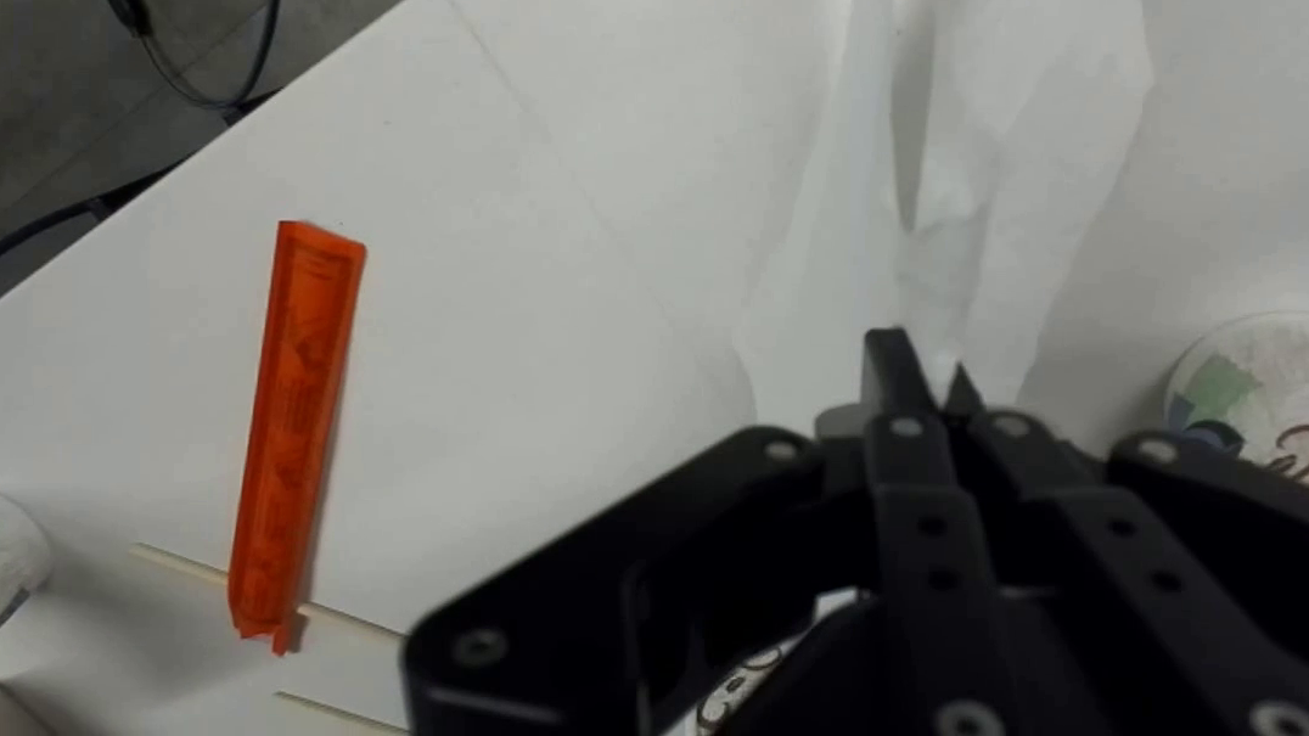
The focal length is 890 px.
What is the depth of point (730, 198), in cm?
27.4
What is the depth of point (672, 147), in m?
0.270
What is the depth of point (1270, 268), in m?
0.255
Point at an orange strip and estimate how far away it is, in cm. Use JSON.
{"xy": [299, 432], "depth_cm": 33.9}
